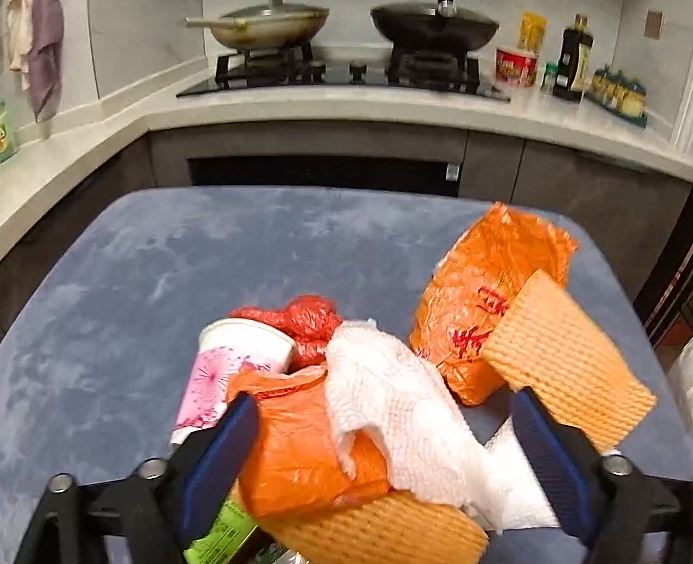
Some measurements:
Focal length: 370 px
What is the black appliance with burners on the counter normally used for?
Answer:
Cooking food
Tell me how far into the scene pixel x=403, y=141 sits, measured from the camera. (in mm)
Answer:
approximately 668mm
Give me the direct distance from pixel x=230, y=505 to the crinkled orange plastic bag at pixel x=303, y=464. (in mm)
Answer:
approximately 72mm
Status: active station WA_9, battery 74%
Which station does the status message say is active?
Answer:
WA_9
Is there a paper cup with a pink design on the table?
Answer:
Yes, a white and pink paper cup is among the items on the table.
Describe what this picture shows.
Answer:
A robot gripper is over a grey-blue table with a pile of bags, foam netting and crumpled white material, with a kitchen counter behind it.
